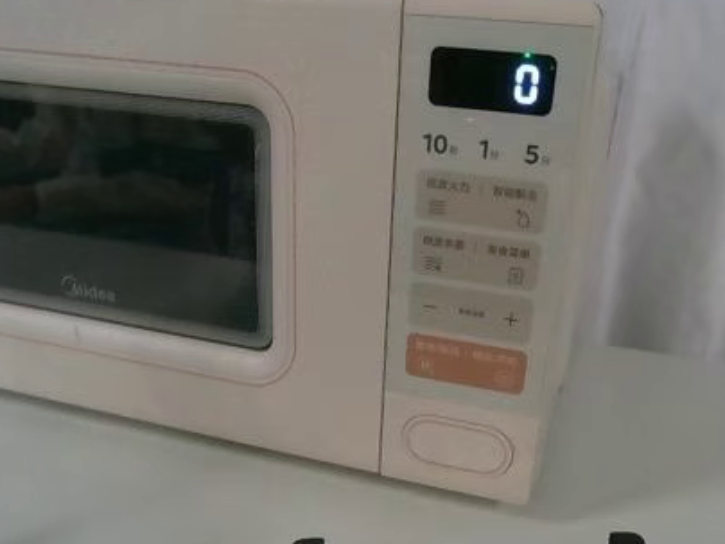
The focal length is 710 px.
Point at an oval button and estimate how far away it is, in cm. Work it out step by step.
Pixel: (444, 442)
Edge pixels: (405, 434), (512, 455)
Size in pixels = √((512 - 405)² + (455 - 434)²) = 109 px
Physical size ≈ 5.6 cm
Depth = focal length · physical size / size in pixels = 710 · 5.6 / 109 = 36.5 cm
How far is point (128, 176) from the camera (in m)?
0.36
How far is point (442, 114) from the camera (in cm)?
30.0
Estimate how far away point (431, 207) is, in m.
0.32
